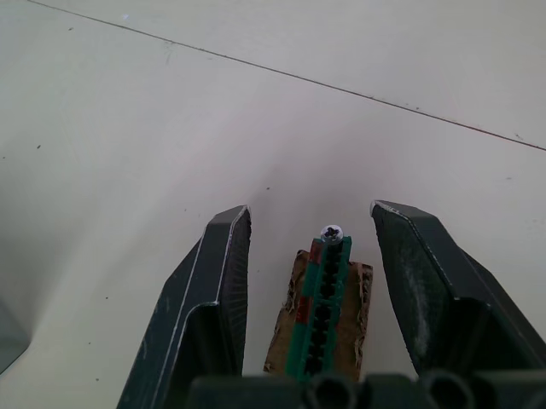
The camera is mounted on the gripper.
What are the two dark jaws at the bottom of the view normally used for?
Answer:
They close together to grasp and hold objects.
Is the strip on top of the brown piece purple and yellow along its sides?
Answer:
No, it's green and red.
Measure the straight-line distance from the brown card at 354,313 to the surface at 320,117. Tell me briefly.
Answer:
Around 8.4 centimetres.
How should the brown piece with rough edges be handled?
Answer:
Grip it gently so it doesn't get crushed or torn.
